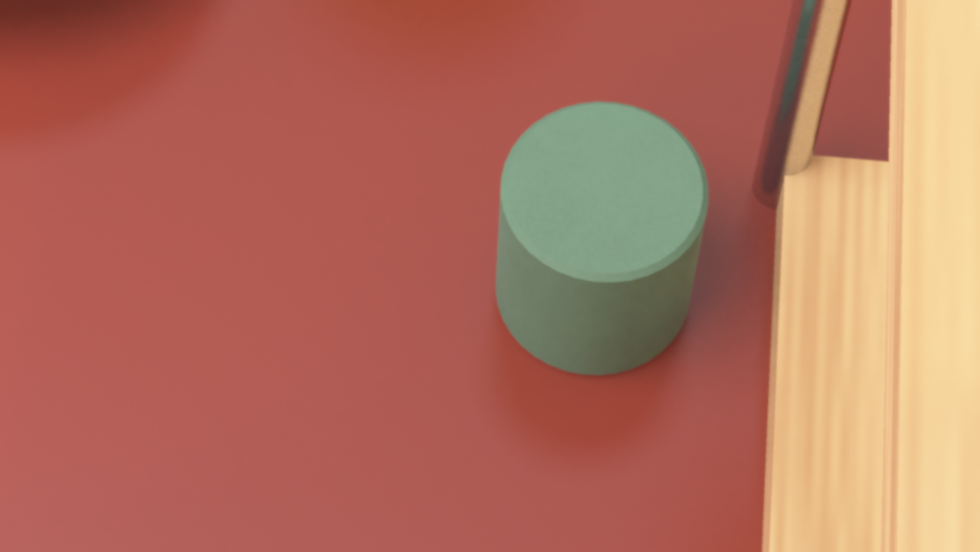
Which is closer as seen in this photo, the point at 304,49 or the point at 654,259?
the point at 654,259

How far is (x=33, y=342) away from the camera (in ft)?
1.71

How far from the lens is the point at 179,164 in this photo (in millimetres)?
540

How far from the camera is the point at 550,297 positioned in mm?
495

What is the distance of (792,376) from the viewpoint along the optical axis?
505mm

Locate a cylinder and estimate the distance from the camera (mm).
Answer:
(599, 237), 488 mm

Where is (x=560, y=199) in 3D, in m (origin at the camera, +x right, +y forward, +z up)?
(0.013, 0.491, 0.014)

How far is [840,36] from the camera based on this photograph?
0.49m

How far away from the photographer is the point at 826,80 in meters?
0.50

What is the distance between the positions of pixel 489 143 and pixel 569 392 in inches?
2.29

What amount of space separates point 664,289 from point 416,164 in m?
0.07

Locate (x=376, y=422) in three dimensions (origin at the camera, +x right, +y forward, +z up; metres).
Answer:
(-0.022, 0.514, -0.028)

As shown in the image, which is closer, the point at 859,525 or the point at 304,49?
the point at 859,525

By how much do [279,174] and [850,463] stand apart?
130mm

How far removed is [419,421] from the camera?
514 mm

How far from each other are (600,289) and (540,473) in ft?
0.14

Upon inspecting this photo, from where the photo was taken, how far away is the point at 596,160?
49.5 cm
